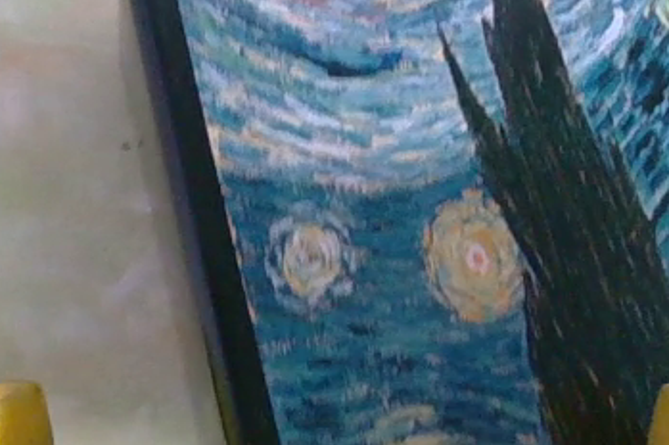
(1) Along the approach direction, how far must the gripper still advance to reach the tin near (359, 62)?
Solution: 2.2 cm
